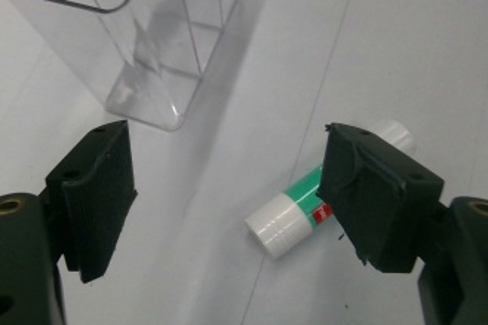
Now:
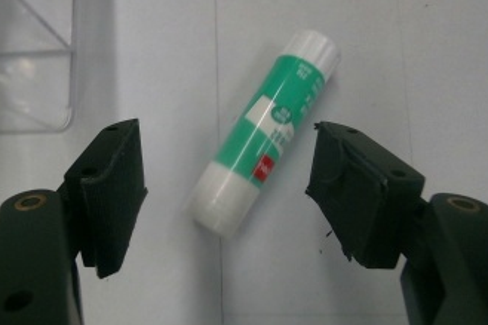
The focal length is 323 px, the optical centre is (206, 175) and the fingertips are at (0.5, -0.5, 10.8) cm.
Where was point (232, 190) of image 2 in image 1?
[291, 218]
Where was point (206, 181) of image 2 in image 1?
[272, 206]
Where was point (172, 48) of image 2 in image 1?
[277, 100]
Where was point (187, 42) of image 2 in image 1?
[291, 100]
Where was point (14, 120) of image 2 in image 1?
[139, 111]
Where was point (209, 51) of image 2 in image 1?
[306, 112]
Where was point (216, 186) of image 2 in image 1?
[279, 210]
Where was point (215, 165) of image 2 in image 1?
[283, 196]
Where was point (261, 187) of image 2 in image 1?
[315, 228]
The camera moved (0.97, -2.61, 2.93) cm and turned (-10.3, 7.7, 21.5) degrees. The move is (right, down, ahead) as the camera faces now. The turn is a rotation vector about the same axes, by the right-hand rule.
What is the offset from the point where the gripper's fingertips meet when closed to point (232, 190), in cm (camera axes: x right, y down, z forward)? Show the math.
Same point in image 1: (291, 218)
Lens distortion: small
Without the rotation = (291, 218) rotated by (10.3, -7.7, -21.5) degrees = (246, 135)
Disparity in y = 135 − 190 = -55 px
Pixels from centre = 135 − 175 = -40 px
Depth = (focal length × move down − pixels from centre × move ahead) ÷ disparity = (323 × (-2.61) − (-40) × 2.93) ÷ (-55) = (-843.03 − (-117.2)) ÷ (-55) = -725.83 ÷ (-55) = 13.2 cm
Right of the camera = (x − centre x) × depth ÷ focal length = (232 − 206) × 13.2 ÷ 323 = 1.1 cm
Down from the camera = (y − centre y) × depth ÷ focal length = (190 − 175) × 13.2 ÷ 323 = 0.6 cm
Offset = (right, down, depth) − fingertips = (1.1, 0.6, 13.2) − (0.5, -0.5, 10.8) = (0.6, 1.1, 2.4) cm
Between the fingers? no
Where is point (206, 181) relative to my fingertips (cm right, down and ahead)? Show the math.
Same point in image 1: (272, 206)
Lens distortion: small
Without the rotation = (272, 206) rotated by (10.3, -7.7, -21.5) degrees = (225, 131)
Disparity in y = 131 − 181 = -50 px
Pixels from centre = 131 − 175 = -44 px
Depth = (focal length × move down − pixels from centre × move ahead) ÷ disparity = (323 × (-2.61) − (-44) × 2.93) ÷ (-50) = (-843.03 − (-128.92)) ÷ (-50) = -714.11 ÷ (-50) = 14.3 cm
Right of the camera = (x − centre x) × depth ÷ focal length = (206 − 206) × 14.3 ÷ 323 = 0.0 cm
Down from the camera = (y − centre y) × depth ÷ focal length = (181 − 175) × 14.3 ÷ 323 = 0.3 cm
Offset = (right, down, depth) − fingertips = (0.0, 0.3, 14.3) − (0.5, -0.5, 10.8) = (-0.5, 0.8, 3.5) cm
Between the fingers? no
